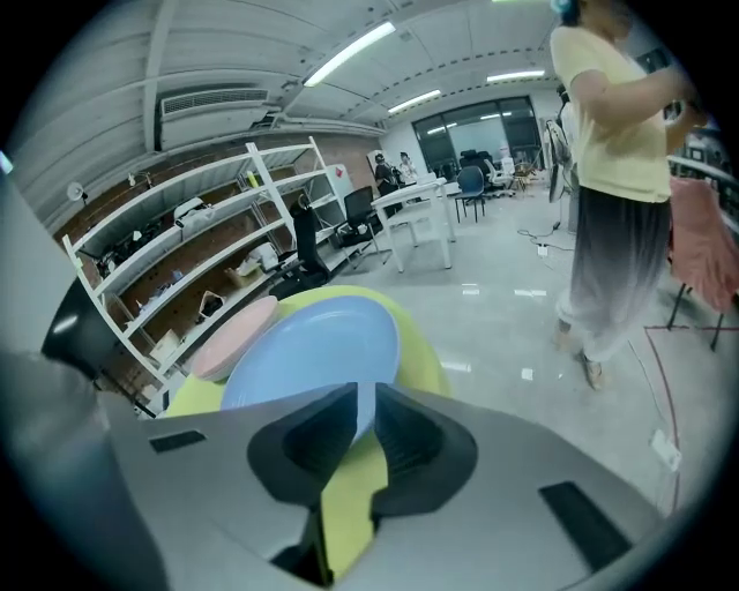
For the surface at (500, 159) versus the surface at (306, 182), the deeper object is the surface at (500, 159).
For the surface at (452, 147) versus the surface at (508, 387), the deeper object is the surface at (452, 147).
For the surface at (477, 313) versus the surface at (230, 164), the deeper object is the surface at (230, 164).
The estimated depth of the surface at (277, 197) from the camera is 1.7 m.
